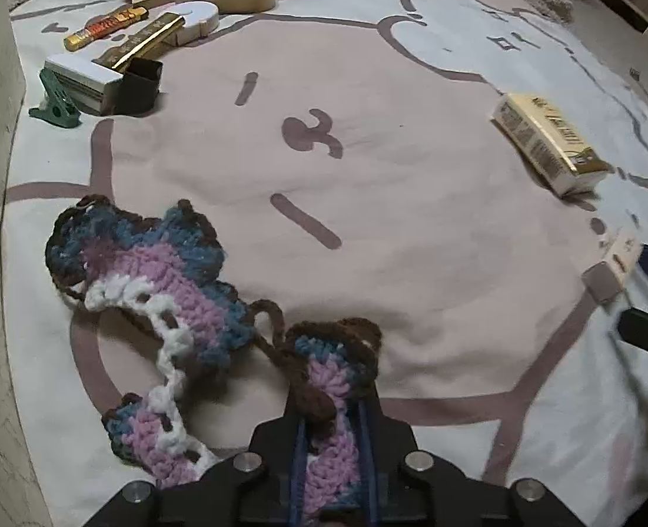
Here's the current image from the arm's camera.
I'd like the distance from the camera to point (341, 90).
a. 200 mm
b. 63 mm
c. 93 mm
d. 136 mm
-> a. 200 mm
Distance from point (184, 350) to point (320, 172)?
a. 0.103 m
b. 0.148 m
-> a. 0.103 m
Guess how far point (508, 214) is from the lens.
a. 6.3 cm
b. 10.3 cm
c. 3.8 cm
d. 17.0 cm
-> d. 17.0 cm
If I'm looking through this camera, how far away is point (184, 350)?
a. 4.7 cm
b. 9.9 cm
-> b. 9.9 cm
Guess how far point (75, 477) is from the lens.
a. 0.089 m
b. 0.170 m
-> a. 0.089 m
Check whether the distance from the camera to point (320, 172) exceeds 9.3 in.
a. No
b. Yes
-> a. No
